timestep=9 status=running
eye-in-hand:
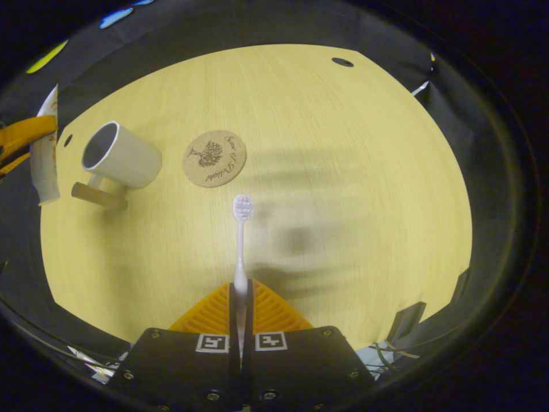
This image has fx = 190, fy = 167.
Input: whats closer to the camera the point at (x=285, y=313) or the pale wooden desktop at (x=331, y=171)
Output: the point at (x=285, y=313)
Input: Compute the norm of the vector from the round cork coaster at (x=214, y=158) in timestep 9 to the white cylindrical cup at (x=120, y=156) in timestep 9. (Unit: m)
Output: approximately 0.125 meters
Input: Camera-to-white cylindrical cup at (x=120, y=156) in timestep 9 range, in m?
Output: approximately 0.159 meters
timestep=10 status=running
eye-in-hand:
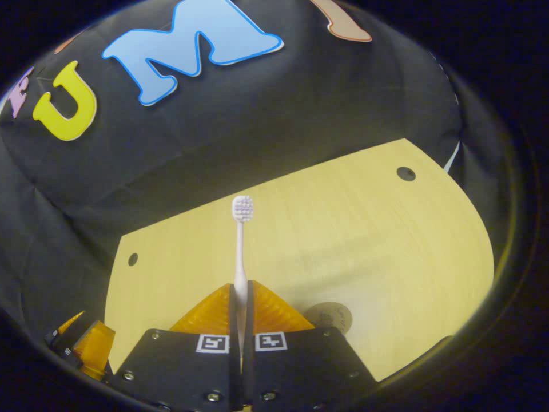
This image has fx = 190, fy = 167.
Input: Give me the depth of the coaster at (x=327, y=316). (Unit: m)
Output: approximately 0.239 meters
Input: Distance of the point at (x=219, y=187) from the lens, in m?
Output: approximately 0.525 meters
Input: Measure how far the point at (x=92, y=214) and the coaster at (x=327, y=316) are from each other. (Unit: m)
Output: approximately 0.915 meters
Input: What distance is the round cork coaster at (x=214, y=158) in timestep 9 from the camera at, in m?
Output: approximately 0.241 meters
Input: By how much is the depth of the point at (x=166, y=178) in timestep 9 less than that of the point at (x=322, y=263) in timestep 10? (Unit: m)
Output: 0.075 meters
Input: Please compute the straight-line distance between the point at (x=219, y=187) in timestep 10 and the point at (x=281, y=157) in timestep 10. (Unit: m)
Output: approximately 0.200 meters
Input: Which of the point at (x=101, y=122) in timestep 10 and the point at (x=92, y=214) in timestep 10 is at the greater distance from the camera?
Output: the point at (x=92, y=214) in timestep 10
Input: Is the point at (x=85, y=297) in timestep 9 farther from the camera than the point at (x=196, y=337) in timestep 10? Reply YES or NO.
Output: YES
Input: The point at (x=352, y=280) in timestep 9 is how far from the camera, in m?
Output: approximately 0.201 meters
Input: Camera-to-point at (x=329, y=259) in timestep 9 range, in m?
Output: approximately 0.208 meters
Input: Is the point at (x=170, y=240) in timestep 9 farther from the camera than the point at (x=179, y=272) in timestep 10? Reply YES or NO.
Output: NO
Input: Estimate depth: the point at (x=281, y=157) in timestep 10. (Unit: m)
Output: approximately 0.470 meters
